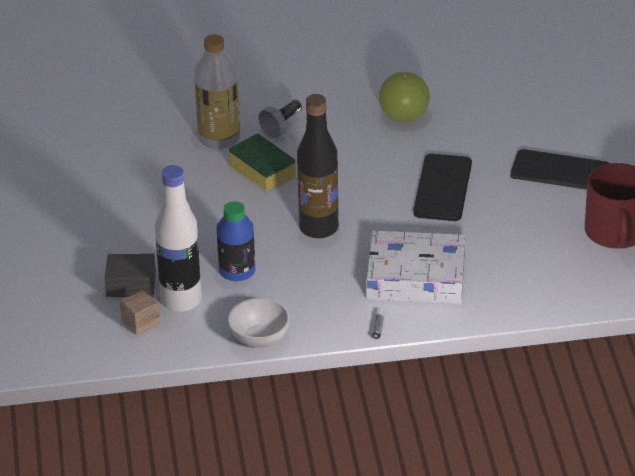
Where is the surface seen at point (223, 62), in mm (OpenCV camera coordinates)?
(-142, -265, 3657)

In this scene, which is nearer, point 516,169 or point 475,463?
point 516,169

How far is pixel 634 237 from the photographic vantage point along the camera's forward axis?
3531 mm

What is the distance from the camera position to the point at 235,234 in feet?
11.305

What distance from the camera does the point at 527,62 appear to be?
3898 millimetres

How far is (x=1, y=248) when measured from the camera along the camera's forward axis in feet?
11.692

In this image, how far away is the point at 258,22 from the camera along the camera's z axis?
4.001m

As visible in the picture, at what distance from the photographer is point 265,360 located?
3367 millimetres

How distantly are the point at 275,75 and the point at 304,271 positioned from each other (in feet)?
1.595

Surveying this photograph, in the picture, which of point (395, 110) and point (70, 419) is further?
point (70, 419)

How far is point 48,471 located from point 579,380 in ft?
3.165

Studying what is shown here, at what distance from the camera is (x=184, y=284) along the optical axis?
3.416 meters

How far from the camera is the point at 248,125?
148.96 inches

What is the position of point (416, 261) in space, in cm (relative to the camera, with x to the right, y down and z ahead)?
(14.1, 3.3, 346.3)

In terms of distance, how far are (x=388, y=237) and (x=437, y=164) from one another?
0.227 metres

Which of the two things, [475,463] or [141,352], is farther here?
[475,463]

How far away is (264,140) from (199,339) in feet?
1.393
